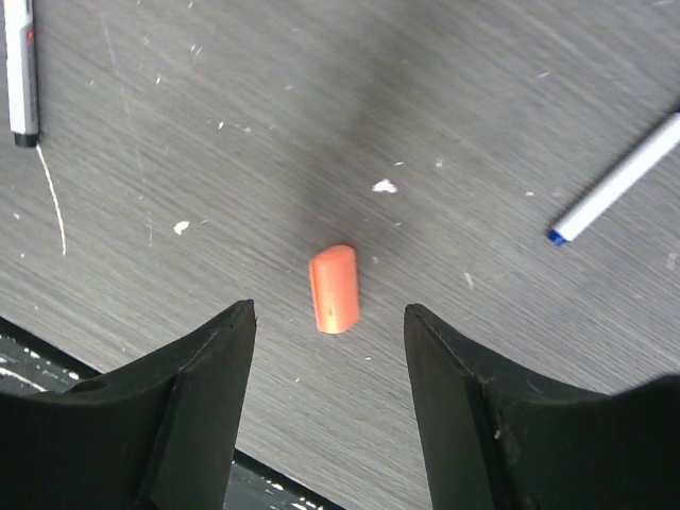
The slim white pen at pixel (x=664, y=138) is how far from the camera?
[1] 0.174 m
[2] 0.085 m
[1]
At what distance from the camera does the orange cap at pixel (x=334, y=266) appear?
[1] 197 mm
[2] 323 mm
[1]
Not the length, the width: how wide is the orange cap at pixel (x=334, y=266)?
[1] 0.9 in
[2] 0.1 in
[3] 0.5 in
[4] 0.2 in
[1]
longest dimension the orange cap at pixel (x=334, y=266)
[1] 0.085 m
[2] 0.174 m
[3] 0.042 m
[3]
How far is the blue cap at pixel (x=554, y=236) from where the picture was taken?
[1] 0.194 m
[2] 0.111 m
[1]
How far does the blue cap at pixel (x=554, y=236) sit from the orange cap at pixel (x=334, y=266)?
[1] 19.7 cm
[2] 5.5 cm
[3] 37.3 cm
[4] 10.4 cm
[4]
